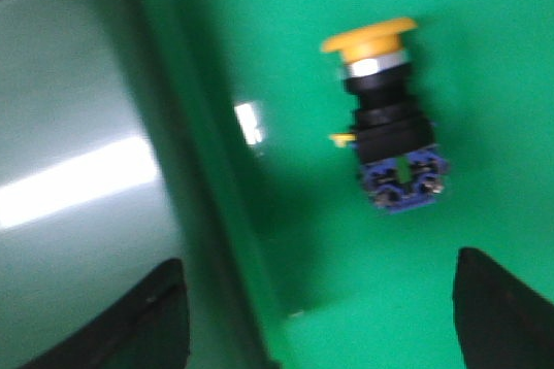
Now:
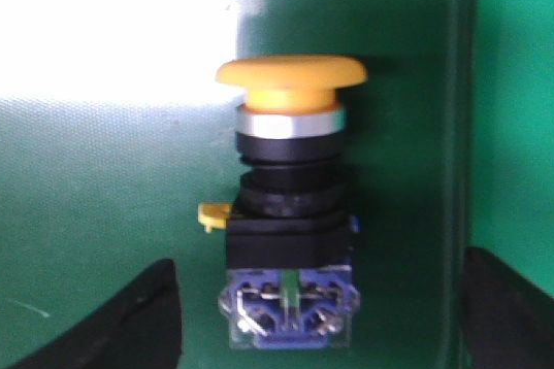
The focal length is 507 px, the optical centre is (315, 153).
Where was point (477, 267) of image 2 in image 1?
on the gripper
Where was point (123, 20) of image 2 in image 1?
out of view
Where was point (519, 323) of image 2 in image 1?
on the gripper
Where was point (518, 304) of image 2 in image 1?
on the gripper
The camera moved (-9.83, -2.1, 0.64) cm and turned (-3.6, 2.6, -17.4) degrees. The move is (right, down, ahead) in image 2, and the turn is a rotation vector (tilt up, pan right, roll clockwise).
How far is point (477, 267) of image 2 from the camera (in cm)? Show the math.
Match in image 1: it moves with the camera, so can't triangulate
Depth ≈ 10.4 cm
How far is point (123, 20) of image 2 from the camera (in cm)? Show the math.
Match in image 1: out of view, so can't triangulate
Depth ≈ 14.4 cm
